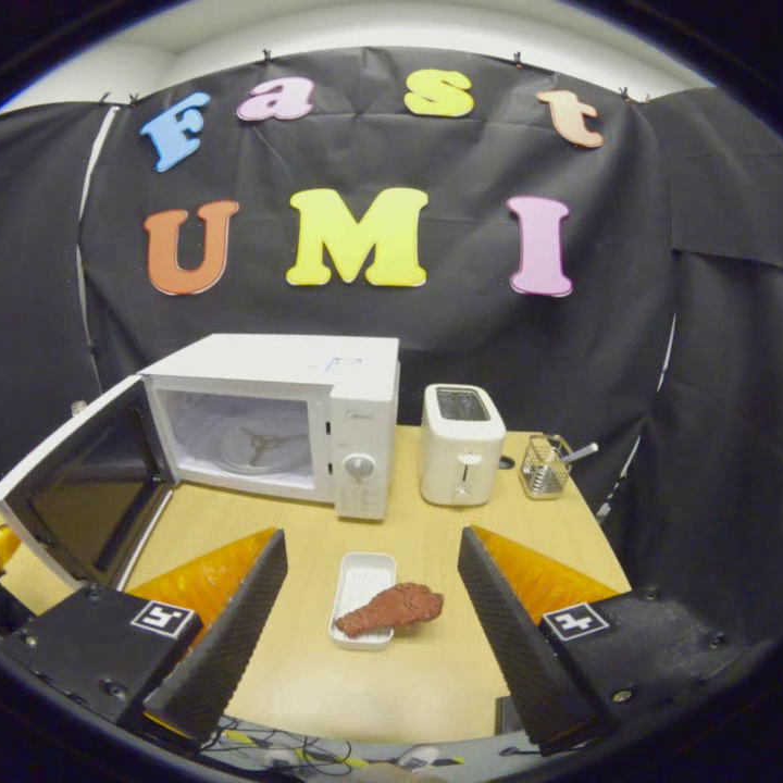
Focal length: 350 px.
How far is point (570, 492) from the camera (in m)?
0.561
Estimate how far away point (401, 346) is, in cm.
86.5
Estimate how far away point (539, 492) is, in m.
0.546
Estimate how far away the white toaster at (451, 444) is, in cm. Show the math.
Physical size ≈ 12.8 cm
Endpoints: (421, 443), (503, 448)
Size in pixels = sqrt((503 - 421)^2 + (448 - 443)^2) = 82 px
Depth = focal length * physical size / size in pixels = 350 * 12.8 / 82 = 54.6 cm
